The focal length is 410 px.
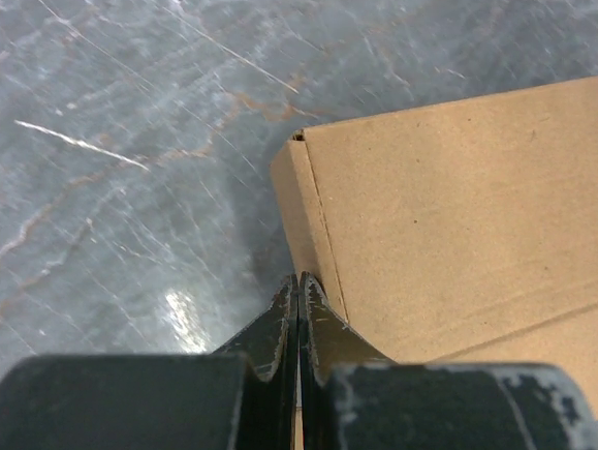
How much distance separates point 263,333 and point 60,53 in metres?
0.202

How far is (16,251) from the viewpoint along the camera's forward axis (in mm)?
202

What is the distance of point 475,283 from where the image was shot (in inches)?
5.95

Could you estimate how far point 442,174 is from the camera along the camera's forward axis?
0.149m

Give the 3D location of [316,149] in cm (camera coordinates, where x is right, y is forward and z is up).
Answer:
(0.6, 14.3, 2.6)

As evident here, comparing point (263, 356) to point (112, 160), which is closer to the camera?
point (263, 356)

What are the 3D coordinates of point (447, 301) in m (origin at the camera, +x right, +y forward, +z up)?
(0.055, 0.149, -0.029)

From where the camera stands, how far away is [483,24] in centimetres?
23.5

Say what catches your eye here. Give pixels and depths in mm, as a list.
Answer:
- box (465, 212): 151 mm

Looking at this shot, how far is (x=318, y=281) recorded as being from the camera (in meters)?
0.147

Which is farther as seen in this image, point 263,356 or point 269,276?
point 269,276

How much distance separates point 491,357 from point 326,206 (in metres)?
0.087

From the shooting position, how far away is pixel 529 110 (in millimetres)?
156

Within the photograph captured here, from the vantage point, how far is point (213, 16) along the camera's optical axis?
22.0cm

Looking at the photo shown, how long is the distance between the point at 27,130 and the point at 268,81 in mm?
126

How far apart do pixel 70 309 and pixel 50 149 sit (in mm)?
82

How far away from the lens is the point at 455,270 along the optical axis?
15.0cm

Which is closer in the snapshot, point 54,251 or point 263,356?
point 263,356
